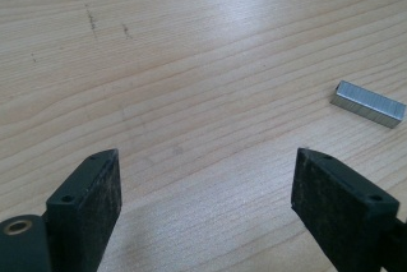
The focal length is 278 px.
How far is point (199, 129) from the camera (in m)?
0.153
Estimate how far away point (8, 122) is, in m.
0.156
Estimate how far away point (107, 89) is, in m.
0.167
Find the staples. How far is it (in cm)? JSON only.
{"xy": [369, 104], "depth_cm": 15.1}
